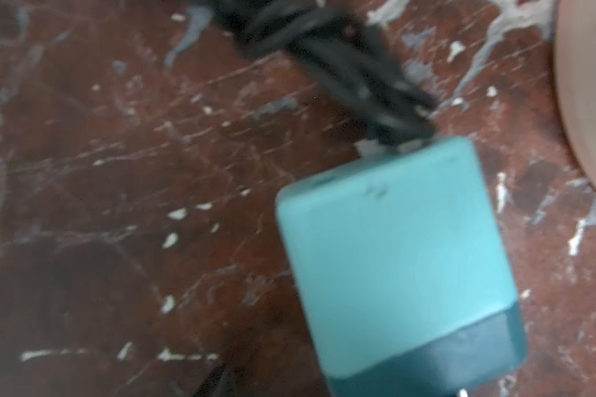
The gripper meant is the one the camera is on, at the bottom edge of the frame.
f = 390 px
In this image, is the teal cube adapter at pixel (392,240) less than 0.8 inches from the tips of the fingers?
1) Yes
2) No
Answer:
2
